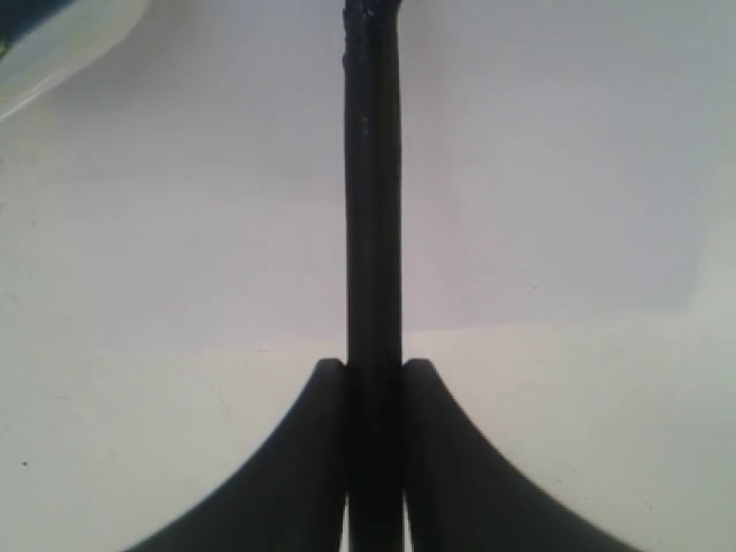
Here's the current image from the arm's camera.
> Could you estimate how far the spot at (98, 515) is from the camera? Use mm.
Approximately 211 millimeters.
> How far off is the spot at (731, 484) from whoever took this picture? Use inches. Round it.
Approximately 9 inches.
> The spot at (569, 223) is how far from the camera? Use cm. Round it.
Approximately 19 centimeters.
